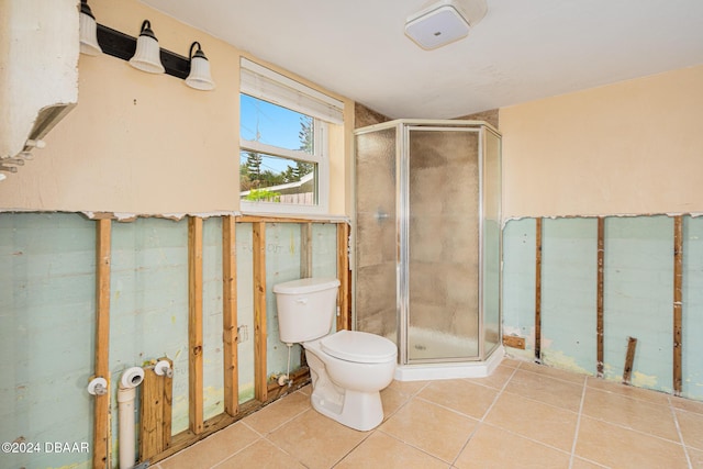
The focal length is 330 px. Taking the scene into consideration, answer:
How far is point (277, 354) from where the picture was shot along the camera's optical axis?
86.1 inches

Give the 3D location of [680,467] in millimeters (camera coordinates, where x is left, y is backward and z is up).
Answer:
(-1542, -1533, -1091)

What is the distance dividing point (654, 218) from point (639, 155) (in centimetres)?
44

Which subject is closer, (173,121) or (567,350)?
(173,121)

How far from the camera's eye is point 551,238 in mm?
2576

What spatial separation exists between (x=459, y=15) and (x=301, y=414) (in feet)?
7.43

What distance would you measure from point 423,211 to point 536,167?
3.35 feet

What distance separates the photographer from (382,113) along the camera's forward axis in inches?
117

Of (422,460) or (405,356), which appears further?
(405,356)

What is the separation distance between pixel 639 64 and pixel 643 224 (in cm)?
104

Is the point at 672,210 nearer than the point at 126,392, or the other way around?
the point at 126,392

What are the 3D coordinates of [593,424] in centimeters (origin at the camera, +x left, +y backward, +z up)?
(-137, -185, -108)

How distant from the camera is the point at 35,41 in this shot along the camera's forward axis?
2.21ft

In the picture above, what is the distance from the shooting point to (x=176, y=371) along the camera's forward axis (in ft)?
5.58

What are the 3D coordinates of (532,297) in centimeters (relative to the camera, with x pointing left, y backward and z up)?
(-148, -267, -51)

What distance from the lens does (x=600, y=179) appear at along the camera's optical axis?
2379 mm

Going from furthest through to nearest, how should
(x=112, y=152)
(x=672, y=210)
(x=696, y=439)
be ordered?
(x=672, y=210), (x=696, y=439), (x=112, y=152)

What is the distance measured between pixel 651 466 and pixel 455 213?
171 centimetres

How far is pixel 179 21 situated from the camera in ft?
5.39

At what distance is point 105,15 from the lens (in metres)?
1.40

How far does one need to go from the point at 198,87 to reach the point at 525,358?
303 cm

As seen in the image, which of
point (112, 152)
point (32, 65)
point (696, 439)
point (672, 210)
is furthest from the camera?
point (672, 210)

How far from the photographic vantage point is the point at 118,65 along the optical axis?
1449mm
